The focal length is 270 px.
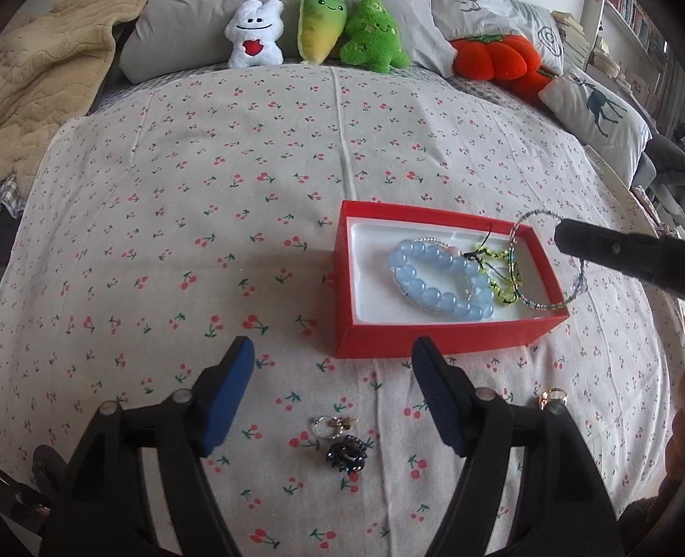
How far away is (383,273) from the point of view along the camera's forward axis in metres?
0.177

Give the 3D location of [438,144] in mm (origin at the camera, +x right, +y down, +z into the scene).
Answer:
(131, -179, 319)

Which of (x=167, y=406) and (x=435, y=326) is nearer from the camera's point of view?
(x=167, y=406)

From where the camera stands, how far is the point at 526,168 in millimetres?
359

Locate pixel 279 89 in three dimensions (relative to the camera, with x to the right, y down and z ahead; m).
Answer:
(-0.087, -0.268, 0.314)

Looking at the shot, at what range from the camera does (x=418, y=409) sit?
0.166 metres

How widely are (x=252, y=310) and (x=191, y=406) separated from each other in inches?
4.73

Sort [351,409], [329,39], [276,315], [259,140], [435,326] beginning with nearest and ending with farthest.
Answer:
[435,326]
[351,409]
[276,315]
[259,140]
[329,39]

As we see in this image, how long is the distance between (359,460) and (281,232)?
0.593ft

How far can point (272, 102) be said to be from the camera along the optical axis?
0.307m

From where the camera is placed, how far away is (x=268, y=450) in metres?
0.139

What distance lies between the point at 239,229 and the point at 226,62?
532 millimetres

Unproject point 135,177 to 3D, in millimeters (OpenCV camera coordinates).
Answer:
(-252, -123, 246)

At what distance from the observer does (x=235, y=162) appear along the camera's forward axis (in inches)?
10.20

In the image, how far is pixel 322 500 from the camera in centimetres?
12.5

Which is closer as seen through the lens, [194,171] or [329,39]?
[194,171]

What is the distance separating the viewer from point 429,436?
156 millimetres

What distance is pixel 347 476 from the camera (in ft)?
0.449

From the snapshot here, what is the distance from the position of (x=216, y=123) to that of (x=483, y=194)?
346 mm

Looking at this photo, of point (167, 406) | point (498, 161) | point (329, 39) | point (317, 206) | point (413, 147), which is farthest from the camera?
point (329, 39)

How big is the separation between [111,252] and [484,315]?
0.321m

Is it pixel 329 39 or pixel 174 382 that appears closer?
pixel 174 382

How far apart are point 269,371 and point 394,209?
140 millimetres
